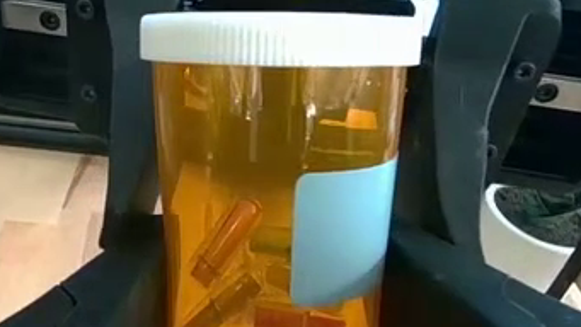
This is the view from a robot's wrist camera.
how long the white cap in real life
(Unit: m) Just the number.
0.043

Say the depth of the white cap. (Unit: m) Just the number.
0.080

